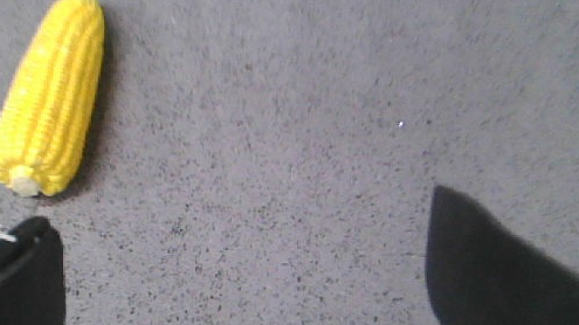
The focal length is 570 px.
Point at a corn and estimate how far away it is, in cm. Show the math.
Location: (36, 142)
Edge pixels: (15, 74), (92, 106)
Size in pixels = sqrt((92 - 15)**2 + (106 - 74)**2) = 83 px
Actual size ~ 4.9 cm
Depth = focal length * actual size / size in pixels = 570 * 4.9 / 83 = 33.7 cm
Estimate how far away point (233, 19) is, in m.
0.444
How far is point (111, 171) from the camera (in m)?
0.353
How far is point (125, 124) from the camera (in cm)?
37.8
